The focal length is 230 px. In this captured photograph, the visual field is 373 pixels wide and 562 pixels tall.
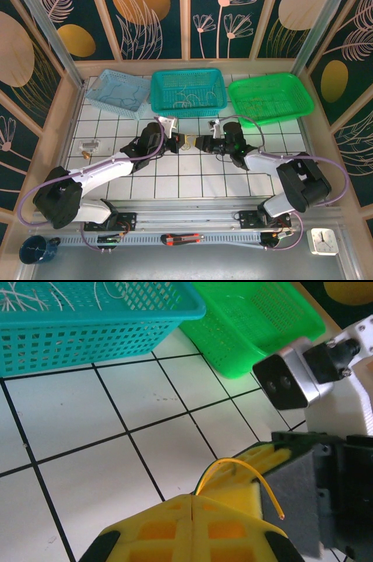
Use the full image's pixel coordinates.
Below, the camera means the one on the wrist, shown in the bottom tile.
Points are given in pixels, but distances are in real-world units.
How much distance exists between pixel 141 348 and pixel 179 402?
9.3 cm

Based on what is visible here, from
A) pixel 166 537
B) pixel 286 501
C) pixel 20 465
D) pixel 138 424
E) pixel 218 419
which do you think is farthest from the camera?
pixel 218 419

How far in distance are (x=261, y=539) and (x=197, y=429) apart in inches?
10.66

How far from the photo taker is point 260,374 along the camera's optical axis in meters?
0.167

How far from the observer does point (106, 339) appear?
0.257m

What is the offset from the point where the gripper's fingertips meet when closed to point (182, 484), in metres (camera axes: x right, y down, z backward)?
(-0.005, 0.040, -0.184)

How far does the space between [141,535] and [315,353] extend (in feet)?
0.436

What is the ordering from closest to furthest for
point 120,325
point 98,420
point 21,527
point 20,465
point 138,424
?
point 21,527, point 20,465, point 120,325, point 98,420, point 138,424

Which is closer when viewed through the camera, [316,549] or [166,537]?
[166,537]

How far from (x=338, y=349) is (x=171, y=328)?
216mm

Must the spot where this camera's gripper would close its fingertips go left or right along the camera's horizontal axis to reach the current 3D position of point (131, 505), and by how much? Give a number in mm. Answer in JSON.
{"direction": "left", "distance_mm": 57}

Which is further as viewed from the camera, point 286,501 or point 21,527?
point 21,527

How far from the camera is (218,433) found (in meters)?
0.346

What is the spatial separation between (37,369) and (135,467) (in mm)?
152

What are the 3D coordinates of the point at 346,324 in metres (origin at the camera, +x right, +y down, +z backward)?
(0.383, -0.236, -0.545)

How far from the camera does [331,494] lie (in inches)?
5.29

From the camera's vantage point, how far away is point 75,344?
23.6cm

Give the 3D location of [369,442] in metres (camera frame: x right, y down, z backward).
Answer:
(0.102, 0.011, -0.126)

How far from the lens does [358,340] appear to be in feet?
0.426

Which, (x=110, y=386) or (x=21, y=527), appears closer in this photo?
(x=21, y=527)

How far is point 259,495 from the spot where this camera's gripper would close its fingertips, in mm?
46

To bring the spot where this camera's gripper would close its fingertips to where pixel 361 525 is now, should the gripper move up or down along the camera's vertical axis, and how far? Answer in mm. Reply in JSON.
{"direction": "down", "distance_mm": 20}

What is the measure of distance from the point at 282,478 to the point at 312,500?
21 millimetres

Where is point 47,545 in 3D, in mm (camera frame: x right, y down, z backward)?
(-116, 102, -191)

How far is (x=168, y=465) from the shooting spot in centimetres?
28.1

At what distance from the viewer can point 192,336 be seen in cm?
41.2

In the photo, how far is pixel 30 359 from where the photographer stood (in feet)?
0.737
